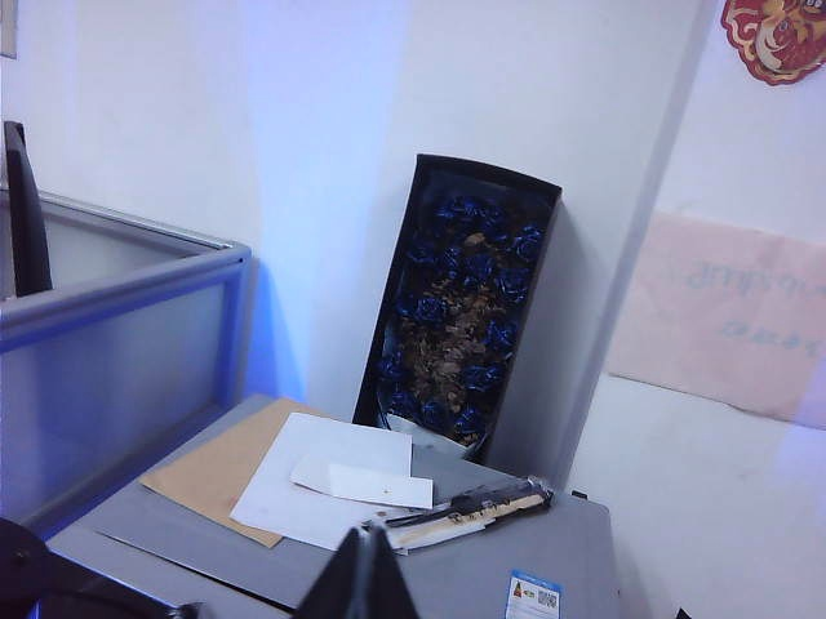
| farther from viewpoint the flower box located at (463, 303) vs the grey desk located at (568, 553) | the flower box |
